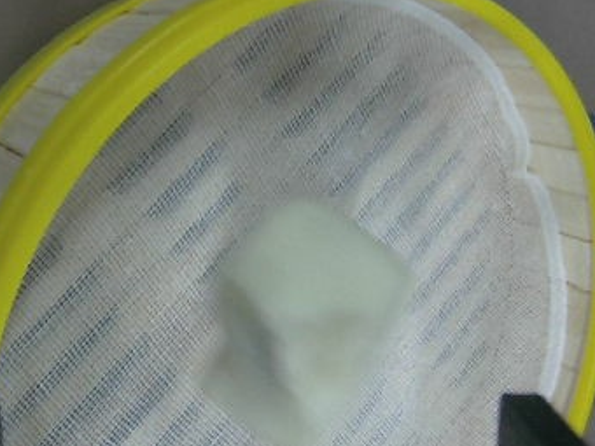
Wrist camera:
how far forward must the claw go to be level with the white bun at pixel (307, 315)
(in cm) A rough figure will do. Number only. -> 9
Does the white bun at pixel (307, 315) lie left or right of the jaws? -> right
